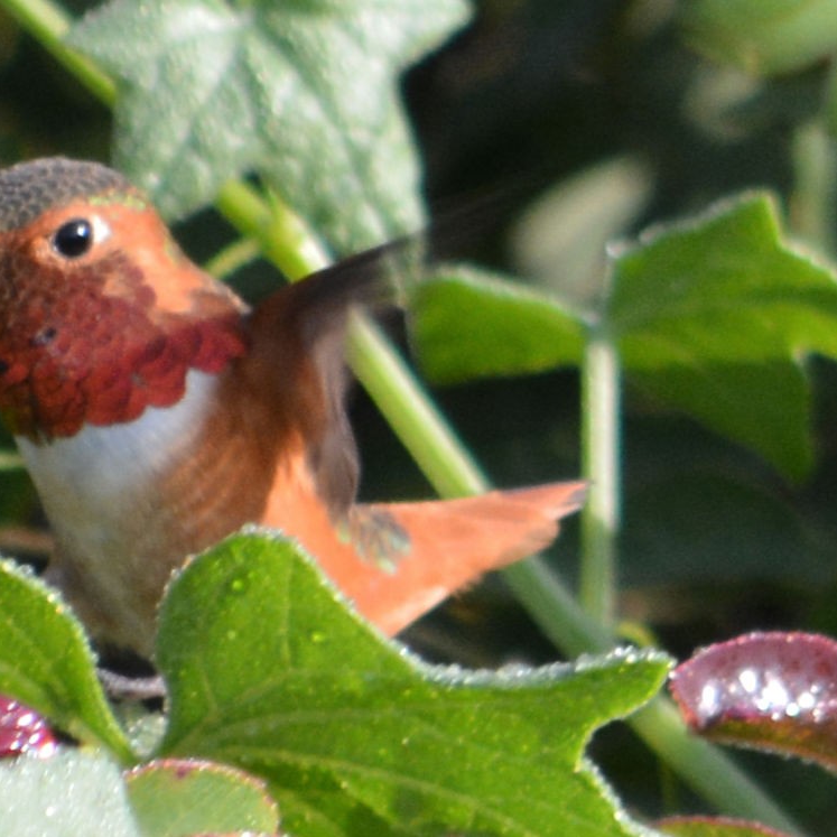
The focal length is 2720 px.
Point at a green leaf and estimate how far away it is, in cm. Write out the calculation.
Position in the image: (380, 712)
Opposite edges: (158, 640), (636, 833)
Apparent size = √((636 − 158)² + (833 − 640)²) = 515 px
True size ≈ 3.7 cm
Depth = focal length × true size ÷ apparent size = 2720 × 3.7 ÷ 515 = 19.5 cm
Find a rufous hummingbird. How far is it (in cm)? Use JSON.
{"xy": [184, 403], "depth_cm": 25.8}
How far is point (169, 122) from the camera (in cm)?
26.5
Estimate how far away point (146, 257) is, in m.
0.26
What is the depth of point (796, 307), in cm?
28.6
